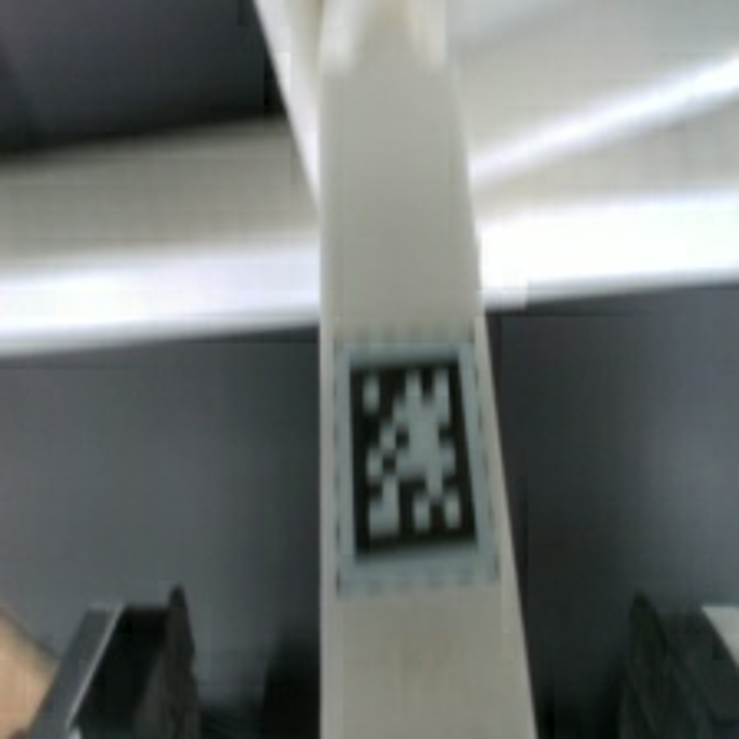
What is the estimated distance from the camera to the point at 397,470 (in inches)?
3.37

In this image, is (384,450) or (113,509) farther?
(113,509)

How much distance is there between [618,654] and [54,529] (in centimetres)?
38.5

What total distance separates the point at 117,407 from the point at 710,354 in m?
0.277

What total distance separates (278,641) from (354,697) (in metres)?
0.340

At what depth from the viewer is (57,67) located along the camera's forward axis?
0.562ft

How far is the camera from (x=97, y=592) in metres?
0.369

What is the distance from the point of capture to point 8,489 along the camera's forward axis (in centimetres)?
30.7

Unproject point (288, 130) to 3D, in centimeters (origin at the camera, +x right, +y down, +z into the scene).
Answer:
(-2.9, -4.4, 17.5)

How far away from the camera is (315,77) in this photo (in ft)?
0.454

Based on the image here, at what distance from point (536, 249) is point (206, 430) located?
179mm

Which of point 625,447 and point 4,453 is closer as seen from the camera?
point 625,447

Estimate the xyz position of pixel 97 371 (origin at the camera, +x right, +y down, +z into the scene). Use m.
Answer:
(-0.132, 0.002, 0.250)

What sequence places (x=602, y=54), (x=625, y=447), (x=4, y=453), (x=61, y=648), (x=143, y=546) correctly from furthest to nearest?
(x=61, y=648) > (x=143, y=546) > (x=4, y=453) > (x=625, y=447) > (x=602, y=54)

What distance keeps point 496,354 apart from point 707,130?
9.7cm

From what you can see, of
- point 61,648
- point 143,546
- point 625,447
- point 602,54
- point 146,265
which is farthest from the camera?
point 61,648

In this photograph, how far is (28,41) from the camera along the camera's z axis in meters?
0.167

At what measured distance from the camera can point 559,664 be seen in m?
0.391

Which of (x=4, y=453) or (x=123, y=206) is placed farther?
(x=4, y=453)

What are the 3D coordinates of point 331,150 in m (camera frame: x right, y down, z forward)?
(-0.009, -0.025, 0.107)

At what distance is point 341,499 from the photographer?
0.085 metres

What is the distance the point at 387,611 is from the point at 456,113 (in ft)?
0.196

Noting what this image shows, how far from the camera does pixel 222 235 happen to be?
16.5 centimetres
